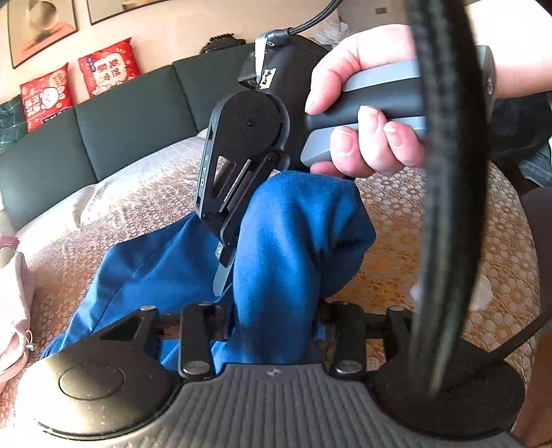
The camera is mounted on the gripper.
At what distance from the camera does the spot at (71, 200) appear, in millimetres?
Approximately 909mm.
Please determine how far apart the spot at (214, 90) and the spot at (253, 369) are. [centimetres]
Approximately 150.6cm.
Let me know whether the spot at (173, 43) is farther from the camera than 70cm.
Yes.
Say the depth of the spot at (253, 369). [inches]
Approximately 2.4in.
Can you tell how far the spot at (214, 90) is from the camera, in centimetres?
Approximately 128.6cm.
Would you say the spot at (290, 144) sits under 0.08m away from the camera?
No.
